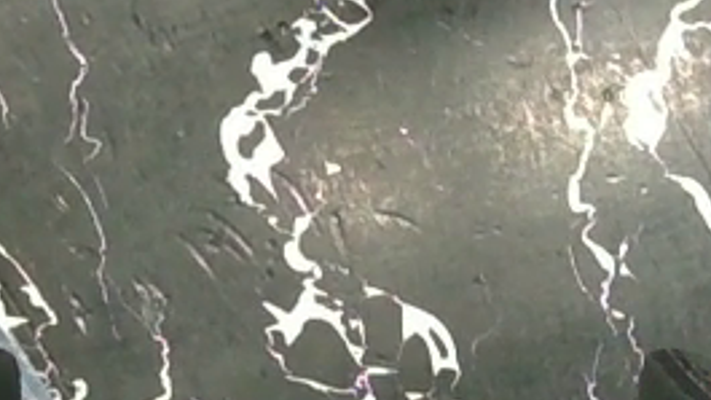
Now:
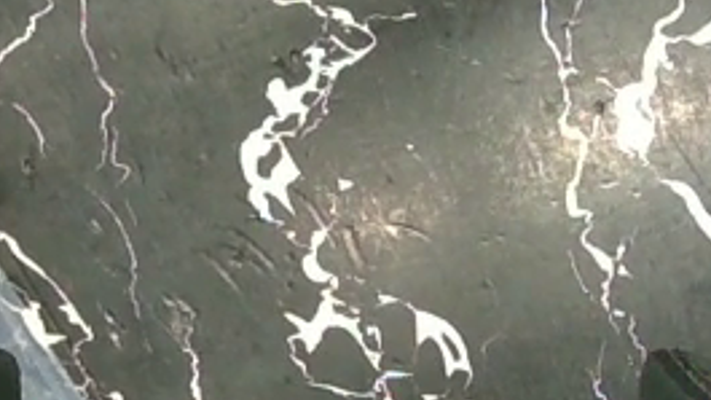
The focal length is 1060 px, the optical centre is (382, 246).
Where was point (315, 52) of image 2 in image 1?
[305, 25]
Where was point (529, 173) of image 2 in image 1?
[531, 163]
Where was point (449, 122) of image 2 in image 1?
[447, 105]
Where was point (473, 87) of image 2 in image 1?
[474, 69]
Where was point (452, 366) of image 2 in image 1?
[438, 364]
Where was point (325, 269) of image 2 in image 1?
[308, 258]
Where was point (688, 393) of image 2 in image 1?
on the gripper
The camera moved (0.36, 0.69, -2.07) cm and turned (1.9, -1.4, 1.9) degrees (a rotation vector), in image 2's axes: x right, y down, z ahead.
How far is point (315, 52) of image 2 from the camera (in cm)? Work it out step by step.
In image 1: (305, 25)
Lens distortion: small
With the camera's turn undone = (305, 25) rotated by (-1.9, 1.4, -1.9) degrees = (325, 64)
Shift in y = 64 - 52 = 12 px
Pixels from centre = 64 - 246 = -182 px
Depth = (focal length * move down - pixels from centre * move ahead) / shift = (1060 * 0.69 - (-182) * (-2.07)) / 12 = (731.4 - 376.74) / 12 = 354.66 / 12 = 29.6 cm
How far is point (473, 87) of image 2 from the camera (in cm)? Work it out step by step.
In image 1: (474, 69)
Lens distortion: small
With the camera's turn undone = (474, 69) rotated by (-1.9, 1.4, -1.9) degrees = (494, 101)
Shift in x = 494 - 473 = 21 px
Pixels from centre = 494 - 382 = 112 px
Depth = (focal length * move right - pixels from centre * move ahead) / shift = (1060 * 0.36 - 112 * (-2.07)) / 21 = (381.6 - (-231.84)) / 21 = 613.44 / 21 = 29.2 cm
